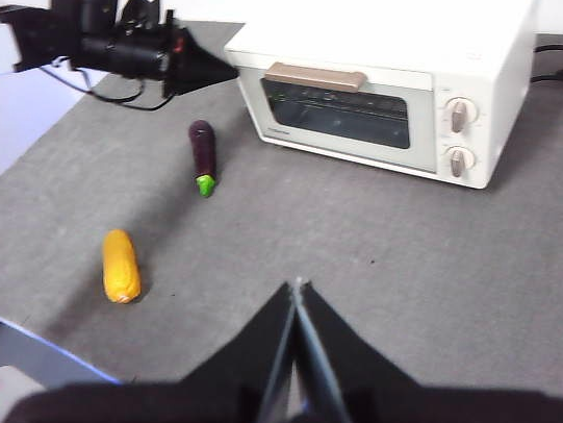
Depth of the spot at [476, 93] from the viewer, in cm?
roughly 49 centimeters
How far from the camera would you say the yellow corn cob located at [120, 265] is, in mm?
roughly 670 millimeters
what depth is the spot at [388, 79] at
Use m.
roughly 0.54 meters
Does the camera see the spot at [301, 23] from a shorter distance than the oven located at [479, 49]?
no
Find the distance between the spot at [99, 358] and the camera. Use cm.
roughly 62 centimeters
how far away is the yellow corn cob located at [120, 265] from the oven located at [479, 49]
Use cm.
roughly 53 centimeters
